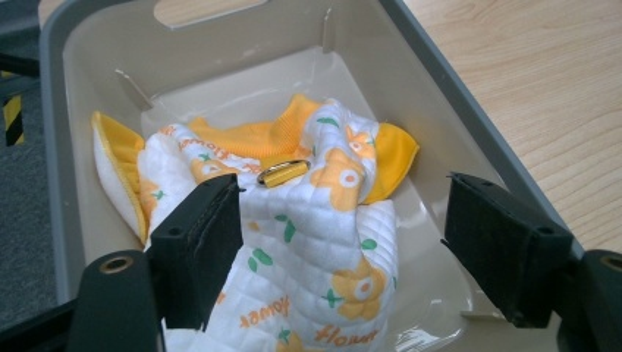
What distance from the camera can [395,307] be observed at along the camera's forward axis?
195mm

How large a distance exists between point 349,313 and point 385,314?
2.5cm

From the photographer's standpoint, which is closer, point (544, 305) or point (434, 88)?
point (544, 305)

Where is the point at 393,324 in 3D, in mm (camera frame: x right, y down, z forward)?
(50, 90, 192)

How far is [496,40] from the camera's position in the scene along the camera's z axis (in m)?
0.29

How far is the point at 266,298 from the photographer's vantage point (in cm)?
15.2

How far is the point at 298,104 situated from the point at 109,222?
120 millimetres

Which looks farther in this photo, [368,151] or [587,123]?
[587,123]

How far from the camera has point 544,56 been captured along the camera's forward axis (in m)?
0.28

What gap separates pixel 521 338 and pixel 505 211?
103 mm

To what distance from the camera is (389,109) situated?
0.731ft

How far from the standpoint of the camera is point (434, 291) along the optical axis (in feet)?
0.65

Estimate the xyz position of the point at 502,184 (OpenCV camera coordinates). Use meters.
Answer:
(0.089, 0.004, 0.147)

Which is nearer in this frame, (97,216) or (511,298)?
(511,298)

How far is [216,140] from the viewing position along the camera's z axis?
0.635ft

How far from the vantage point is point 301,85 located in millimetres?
264

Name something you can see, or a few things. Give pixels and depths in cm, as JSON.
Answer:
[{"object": "cloth", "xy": [316, 242], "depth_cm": 12.4}]

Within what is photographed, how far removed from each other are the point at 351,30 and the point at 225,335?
0.22m
